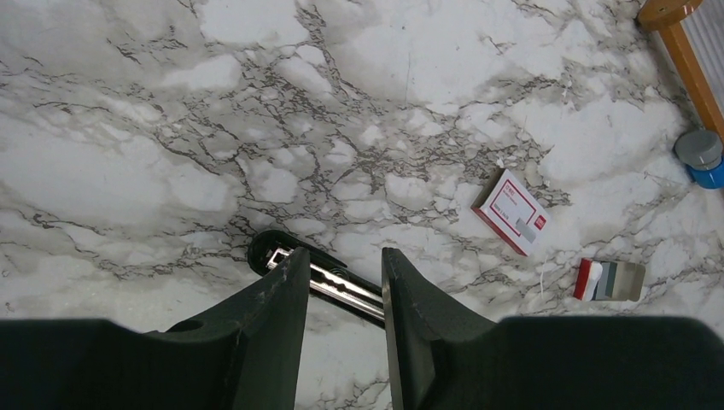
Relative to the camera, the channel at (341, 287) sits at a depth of 222 mm.
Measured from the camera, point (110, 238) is 196 mm away.
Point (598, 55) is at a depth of 313 mm.
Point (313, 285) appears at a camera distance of 215 mm.
